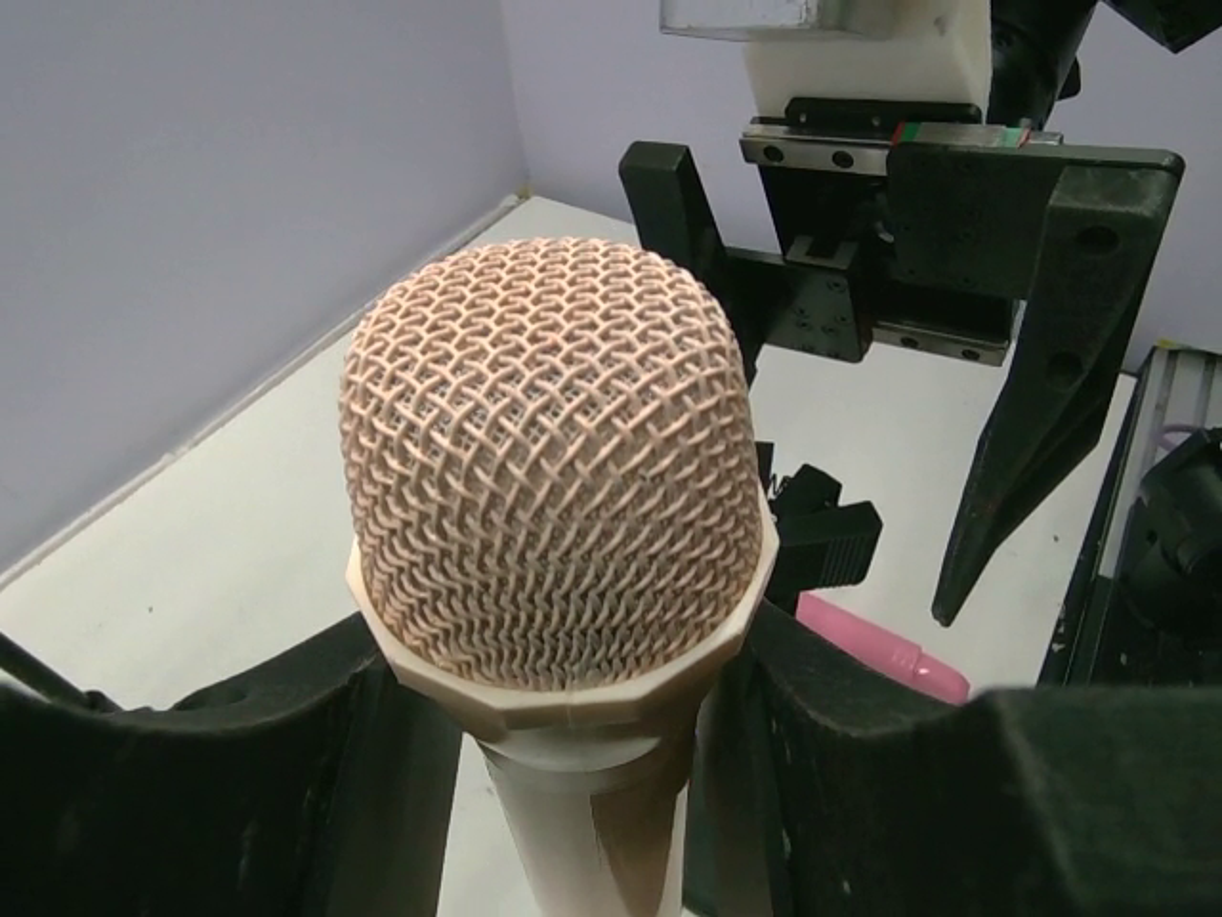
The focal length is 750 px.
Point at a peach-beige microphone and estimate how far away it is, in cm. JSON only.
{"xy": [566, 545], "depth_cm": 7.5}
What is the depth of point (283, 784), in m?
0.062
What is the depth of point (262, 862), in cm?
6.1
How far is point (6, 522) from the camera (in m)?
0.602
